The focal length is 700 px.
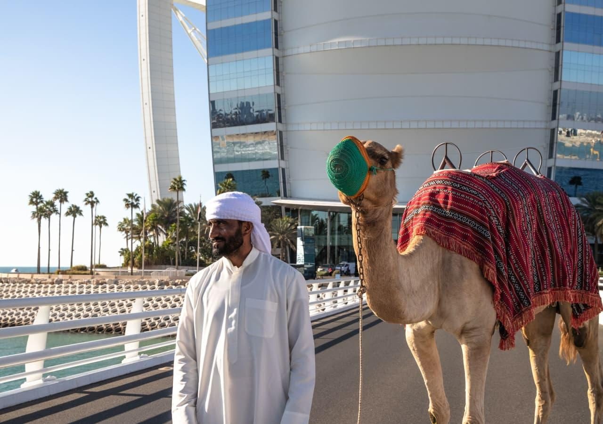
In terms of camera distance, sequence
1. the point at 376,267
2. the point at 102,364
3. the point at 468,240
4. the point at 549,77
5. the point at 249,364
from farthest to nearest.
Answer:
1. the point at 549,77
2. the point at 102,364
3. the point at 468,240
4. the point at 376,267
5. the point at 249,364

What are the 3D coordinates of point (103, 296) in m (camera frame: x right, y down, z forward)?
(-2.79, 1.19, 9.80)

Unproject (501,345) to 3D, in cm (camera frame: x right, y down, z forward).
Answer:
(158, 105, 551)

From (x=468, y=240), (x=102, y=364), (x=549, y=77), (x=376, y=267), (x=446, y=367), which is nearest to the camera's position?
(x=376, y=267)

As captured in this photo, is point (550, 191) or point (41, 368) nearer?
point (550, 191)

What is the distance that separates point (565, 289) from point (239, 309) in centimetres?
405

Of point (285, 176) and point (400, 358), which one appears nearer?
point (400, 358)

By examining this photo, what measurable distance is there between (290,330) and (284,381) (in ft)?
0.88

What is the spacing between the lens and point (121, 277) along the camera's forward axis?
65938 mm

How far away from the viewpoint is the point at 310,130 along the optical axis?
253 feet

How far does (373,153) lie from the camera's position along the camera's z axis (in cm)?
432

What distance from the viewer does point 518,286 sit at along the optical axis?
561 cm

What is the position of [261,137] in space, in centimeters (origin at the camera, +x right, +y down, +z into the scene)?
(-447, -838, 7800)

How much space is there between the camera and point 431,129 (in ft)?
248

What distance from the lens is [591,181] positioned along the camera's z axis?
7625 cm

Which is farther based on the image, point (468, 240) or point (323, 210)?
point (323, 210)

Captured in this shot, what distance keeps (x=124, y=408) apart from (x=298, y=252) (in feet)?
117

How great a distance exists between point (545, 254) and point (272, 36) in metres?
72.4

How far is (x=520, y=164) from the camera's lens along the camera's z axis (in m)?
75.2

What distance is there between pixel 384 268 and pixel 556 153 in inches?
2994

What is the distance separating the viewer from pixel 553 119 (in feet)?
247

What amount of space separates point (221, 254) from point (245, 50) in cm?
7543

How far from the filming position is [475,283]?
5234mm
